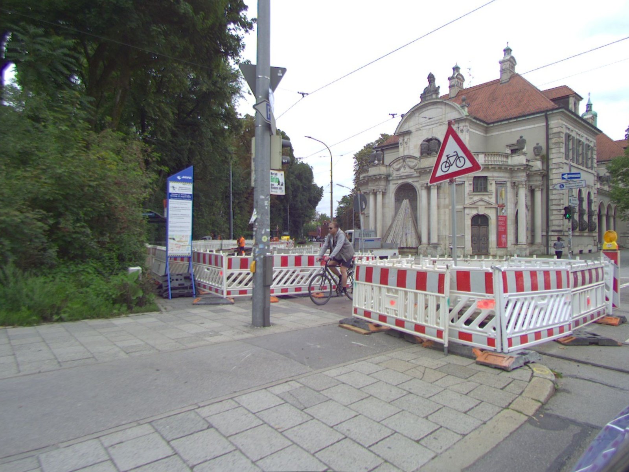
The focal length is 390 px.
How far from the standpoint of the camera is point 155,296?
349 inches

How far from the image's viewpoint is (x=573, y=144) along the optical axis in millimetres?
36094

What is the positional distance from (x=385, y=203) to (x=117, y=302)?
3202 cm

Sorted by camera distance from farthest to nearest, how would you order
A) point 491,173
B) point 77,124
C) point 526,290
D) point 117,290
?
1. point 491,173
2. point 77,124
3. point 117,290
4. point 526,290

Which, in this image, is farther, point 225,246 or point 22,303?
point 225,246

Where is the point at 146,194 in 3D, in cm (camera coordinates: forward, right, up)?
(1173, -510, 122)

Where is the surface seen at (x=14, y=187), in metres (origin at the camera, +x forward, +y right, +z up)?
(7.92, -6.19, 0.96)

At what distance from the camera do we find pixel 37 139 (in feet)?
35.1

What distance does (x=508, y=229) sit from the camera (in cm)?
3215

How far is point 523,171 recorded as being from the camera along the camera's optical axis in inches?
1266

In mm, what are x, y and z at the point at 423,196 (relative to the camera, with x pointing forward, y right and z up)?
(33356, 9284, 3233)

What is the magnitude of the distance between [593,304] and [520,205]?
2973 centimetres

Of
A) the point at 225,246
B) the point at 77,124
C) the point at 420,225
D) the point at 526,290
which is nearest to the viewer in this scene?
the point at 526,290

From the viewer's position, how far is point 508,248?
3236 centimetres

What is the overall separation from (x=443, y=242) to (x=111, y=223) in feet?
93.1

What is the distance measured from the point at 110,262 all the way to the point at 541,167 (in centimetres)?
3601

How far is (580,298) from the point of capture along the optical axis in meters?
6.27

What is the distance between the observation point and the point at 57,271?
25.7 ft

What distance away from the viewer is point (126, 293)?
7494mm

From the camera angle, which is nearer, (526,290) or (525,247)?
(526,290)

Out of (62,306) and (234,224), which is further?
(234,224)

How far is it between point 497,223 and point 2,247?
32282 mm

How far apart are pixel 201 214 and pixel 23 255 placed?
34512 mm
